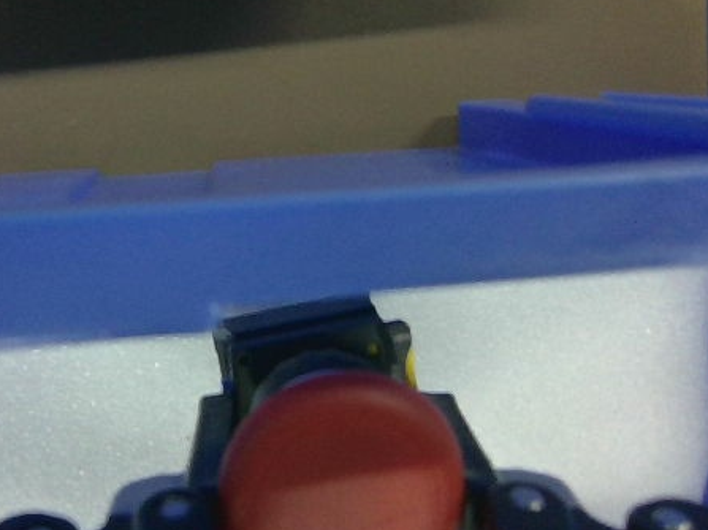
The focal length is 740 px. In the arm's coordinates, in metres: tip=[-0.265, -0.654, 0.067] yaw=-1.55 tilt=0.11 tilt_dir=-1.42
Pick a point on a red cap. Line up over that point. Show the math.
Red cap: at (341, 467)
Where the gripper would land: (326, 437)
Gap right in the image ≈ -0.005 m (as if seen from straight overhead; perspective puts the point's pixel right of the landing spot)
Gap up in the image ≈ 0.015 m (as if seen from straight overhead; perspective puts the point's pixel below the landing spot)
Image right, in the arm's axes = (cos(yaw), sin(yaw)) = (cos(-1.55), sin(-1.55)) = (0.021, -1.000)
Image up, in the arm's axes = (-sin(yaw), cos(yaw)) = (1.000, 0.021)
Move = gap right * image right + gap up * image up = -0.005 * (0.021, -1.000) + 0.015 * (1.000, 0.021) = (0.015, 0.005) m
New position = tip + move = (-0.265, -0.654) + (0.015, 0.005) = (-0.250, -0.649) m
Length of the move = sqrt(0.015^2 + 0.005^2) = 0.016 m
Lined up to begin with (within 0.02 m)? 0.016 < 0.02, so yes
